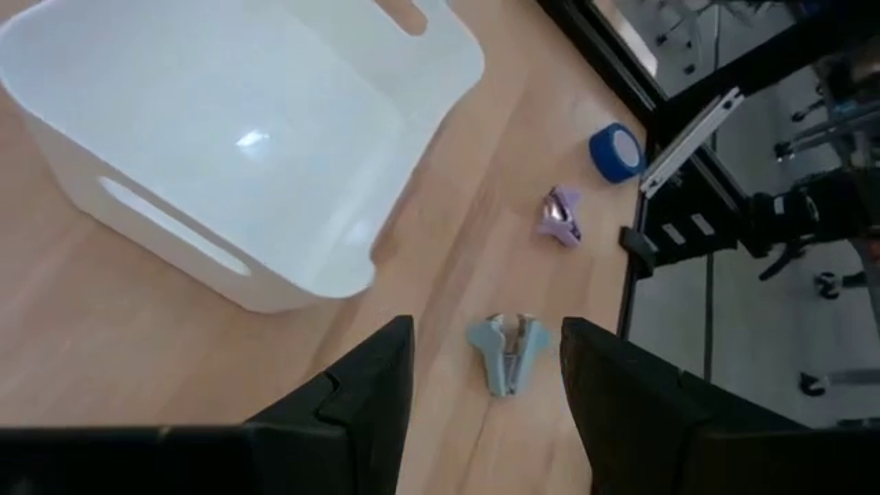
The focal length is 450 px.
you're the gripper. is the blue tape roll less than 0.25 metres from your fingertips?
[A] No
[B] Yes
Answer:
A
For the pale blue staple remover, what's the left/right correction for the gripper?
[A] right: 0.028 metres
[B] left: 0.028 metres
Answer:
A
How much more must the gripper move forward for its fingers to be level with the pale blue staple remover?
[A] 0.153 metres
[B] 0.071 metres
Answer:
A
Check the wrist cam and decide if the hand goes up or down to aim at the pale blue staple remover.
[A] down
[B] up
Answer:
A
